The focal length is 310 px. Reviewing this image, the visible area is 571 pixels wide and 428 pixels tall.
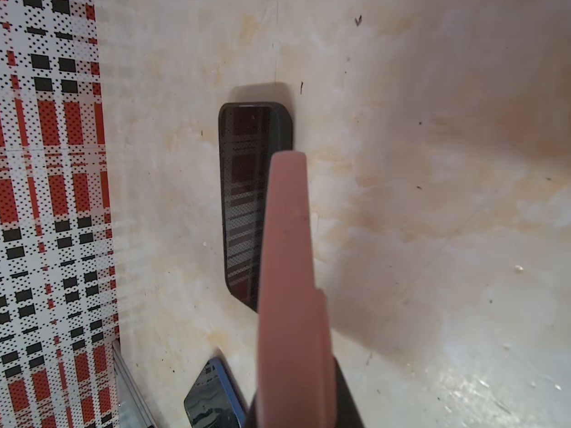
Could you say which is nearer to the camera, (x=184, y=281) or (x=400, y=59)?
(x=400, y=59)

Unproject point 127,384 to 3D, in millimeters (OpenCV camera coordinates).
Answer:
(-327, 331, 660)

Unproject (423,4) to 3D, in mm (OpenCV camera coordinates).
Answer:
(60, -86, 129)

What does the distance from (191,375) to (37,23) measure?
52.4 centimetres

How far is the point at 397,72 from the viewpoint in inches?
5.58

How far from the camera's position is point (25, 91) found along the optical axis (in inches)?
18.74

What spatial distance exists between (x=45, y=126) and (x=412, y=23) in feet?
1.909

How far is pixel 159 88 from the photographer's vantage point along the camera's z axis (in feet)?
1.092

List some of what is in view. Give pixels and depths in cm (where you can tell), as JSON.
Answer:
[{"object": "black phone", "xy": [248, 201], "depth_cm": 22.9}, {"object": "pink phone", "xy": [290, 268]}]

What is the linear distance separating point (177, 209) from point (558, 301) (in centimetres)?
32.6

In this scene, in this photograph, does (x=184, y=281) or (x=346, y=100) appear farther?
(x=184, y=281)

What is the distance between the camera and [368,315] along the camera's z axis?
0.177m

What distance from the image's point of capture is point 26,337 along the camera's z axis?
58.7cm

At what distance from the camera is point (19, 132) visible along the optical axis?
487mm

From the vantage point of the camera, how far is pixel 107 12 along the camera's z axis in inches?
16.19

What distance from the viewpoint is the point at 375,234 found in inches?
6.46

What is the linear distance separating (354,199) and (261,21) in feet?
0.429

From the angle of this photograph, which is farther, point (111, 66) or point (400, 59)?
point (111, 66)
